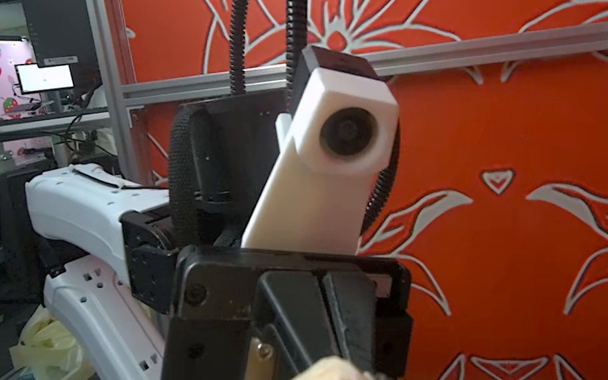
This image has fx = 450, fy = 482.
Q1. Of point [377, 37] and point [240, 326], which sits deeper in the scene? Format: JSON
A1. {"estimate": "point [377, 37]"}

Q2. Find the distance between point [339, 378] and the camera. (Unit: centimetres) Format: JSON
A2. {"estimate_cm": 9.3}

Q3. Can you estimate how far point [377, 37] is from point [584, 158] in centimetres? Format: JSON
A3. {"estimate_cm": 31.7}

